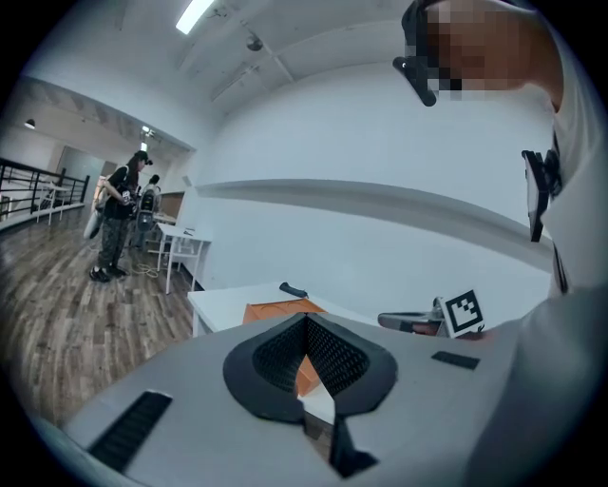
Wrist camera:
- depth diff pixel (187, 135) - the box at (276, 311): 4.1 feet
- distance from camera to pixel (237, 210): 5.0 feet
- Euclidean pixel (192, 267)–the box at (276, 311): 7.6 feet
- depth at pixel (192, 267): 6.4 feet
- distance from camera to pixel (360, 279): 2.8 feet
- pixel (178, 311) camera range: 3.8 feet
